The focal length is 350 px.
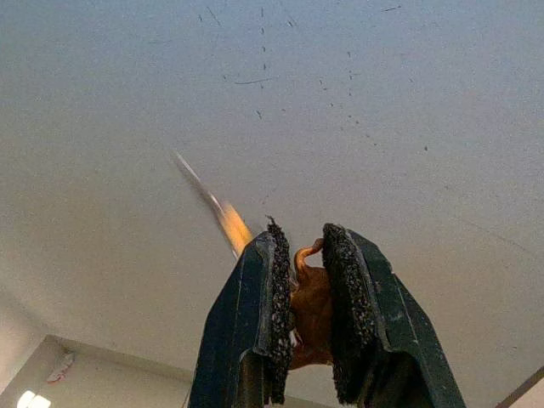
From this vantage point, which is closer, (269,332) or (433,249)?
(269,332)

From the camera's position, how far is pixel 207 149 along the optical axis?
0.305 metres

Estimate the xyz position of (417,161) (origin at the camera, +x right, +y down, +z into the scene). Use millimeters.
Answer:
(110, -29, 259)

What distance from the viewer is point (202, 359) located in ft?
0.223

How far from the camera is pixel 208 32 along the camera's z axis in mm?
234

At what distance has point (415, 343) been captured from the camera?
0.067 m

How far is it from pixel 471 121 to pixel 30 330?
1088 mm

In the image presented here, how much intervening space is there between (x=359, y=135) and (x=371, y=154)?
0.063 feet

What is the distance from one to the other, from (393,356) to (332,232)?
0.042 m

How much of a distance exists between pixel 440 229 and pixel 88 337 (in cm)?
87.5

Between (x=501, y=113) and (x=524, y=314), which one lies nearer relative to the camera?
(x=501, y=113)

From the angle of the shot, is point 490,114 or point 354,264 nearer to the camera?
point 354,264

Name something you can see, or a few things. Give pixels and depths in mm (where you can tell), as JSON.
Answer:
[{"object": "orange-brown key fob", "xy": [309, 303], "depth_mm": 97}, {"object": "blurred key blade", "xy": [223, 218]}]

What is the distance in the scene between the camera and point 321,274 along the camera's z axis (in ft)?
0.340

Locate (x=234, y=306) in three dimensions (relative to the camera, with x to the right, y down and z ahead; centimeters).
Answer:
(-0.8, 2.3, 7.5)

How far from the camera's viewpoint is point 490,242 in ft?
0.970

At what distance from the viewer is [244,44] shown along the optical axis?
23.3 centimetres

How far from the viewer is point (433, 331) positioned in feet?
0.232
